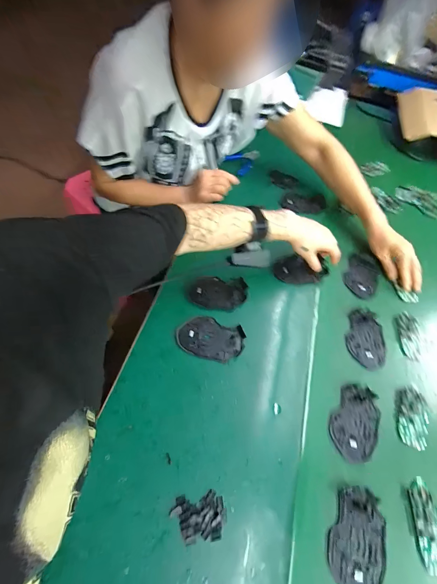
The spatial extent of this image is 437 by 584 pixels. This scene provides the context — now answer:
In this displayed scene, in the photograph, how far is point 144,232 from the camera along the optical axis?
34.3cm

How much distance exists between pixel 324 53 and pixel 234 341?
1122mm

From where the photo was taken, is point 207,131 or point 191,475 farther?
point 207,131

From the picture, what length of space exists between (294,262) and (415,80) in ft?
3.582

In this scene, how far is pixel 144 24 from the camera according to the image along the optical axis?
1.554ft

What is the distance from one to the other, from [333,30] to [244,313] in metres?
1.138

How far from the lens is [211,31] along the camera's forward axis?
479 millimetres

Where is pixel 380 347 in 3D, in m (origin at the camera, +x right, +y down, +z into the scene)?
(0.308, 0.104, 0.517)

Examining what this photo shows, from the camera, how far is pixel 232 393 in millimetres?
432

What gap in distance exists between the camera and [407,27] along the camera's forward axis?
1.039 m

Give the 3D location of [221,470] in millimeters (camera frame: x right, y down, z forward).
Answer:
(4, 248, 380)

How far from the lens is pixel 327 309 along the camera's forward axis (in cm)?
54.7

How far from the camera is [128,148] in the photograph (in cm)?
59.7

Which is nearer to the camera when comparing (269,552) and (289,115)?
(269,552)

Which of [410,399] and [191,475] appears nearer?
[191,475]

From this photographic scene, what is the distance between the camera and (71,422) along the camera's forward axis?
0.261 meters

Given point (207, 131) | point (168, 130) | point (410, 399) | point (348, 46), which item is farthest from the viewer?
point (348, 46)

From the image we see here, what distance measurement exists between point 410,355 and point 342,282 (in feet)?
0.609

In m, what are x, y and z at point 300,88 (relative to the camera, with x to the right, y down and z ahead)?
(0.293, -0.727, 0.973)

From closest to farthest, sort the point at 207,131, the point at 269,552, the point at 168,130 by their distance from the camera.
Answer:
the point at 269,552
the point at 168,130
the point at 207,131

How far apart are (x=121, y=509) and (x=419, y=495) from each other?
413mm

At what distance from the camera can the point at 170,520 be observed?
34.5 centimetres

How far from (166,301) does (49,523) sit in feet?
1.069
